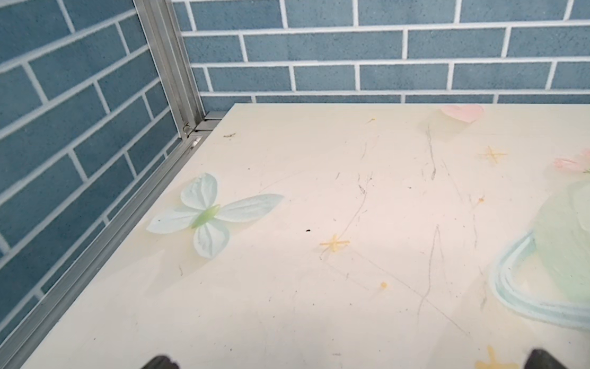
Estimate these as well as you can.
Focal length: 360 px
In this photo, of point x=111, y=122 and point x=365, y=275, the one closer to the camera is point x=365, y=275.
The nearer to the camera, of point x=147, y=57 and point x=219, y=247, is point x=219, y=247.
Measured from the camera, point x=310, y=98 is 50.4 cm away.
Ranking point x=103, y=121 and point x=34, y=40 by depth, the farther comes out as point x=103, y=121.
